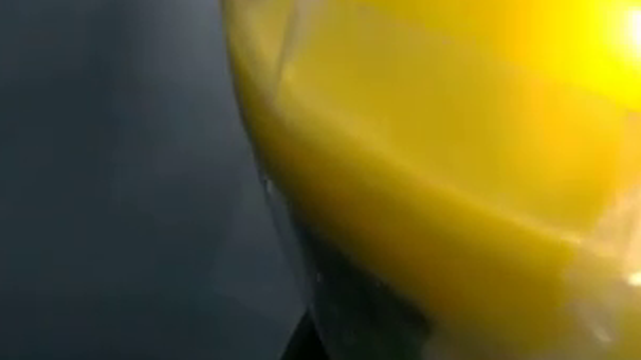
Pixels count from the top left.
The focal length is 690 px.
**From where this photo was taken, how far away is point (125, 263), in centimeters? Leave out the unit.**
28.0

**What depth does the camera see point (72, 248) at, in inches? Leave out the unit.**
11.2

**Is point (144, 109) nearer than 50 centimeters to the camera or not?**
yes

